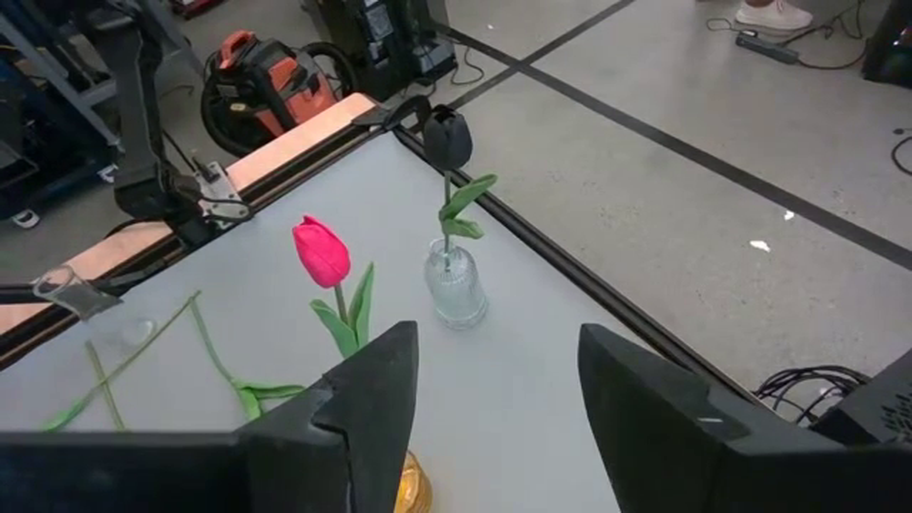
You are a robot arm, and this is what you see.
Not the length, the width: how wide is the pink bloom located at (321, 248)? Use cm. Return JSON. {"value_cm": 2.5}
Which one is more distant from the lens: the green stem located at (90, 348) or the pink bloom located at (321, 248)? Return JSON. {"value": "green stem"}
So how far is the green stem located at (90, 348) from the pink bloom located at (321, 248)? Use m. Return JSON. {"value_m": 0.606}
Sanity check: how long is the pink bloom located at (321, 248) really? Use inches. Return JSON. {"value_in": 1.7}
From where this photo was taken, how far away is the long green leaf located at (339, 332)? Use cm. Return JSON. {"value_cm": 30.2}
